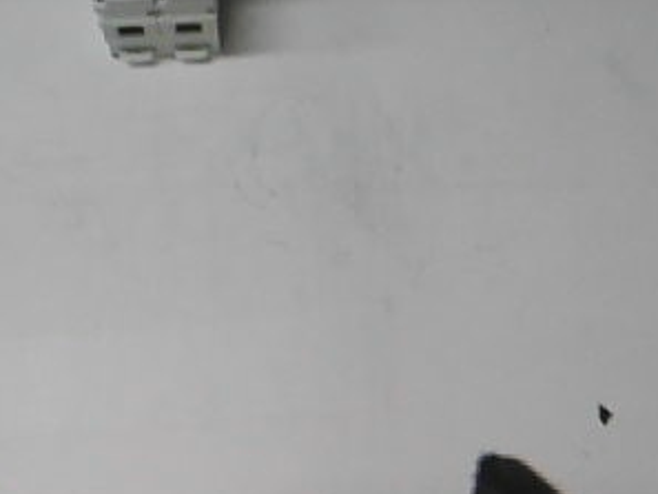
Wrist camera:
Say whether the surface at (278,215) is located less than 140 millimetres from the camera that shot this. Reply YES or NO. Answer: NO
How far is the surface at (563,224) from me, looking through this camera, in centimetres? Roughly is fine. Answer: 34 centimetres
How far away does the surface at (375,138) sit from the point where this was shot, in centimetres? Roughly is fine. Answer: 34 centimetres
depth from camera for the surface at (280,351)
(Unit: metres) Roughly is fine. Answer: 0.32 metres
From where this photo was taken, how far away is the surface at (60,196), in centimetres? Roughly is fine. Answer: 33 centimetres
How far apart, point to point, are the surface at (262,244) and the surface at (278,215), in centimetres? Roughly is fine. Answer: 1 centimetre
